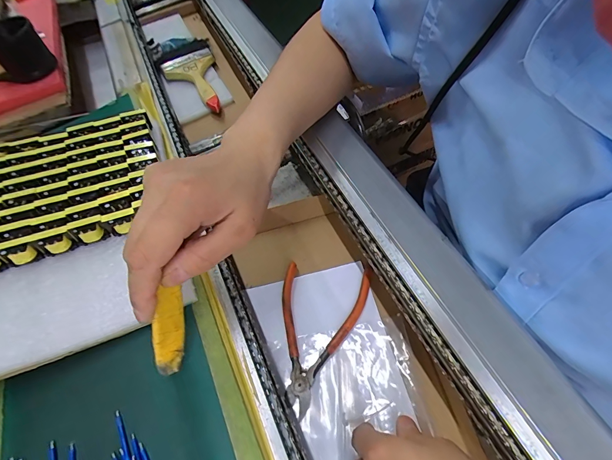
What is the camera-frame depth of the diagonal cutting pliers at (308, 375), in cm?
34.0
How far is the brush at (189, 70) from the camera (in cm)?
58.5
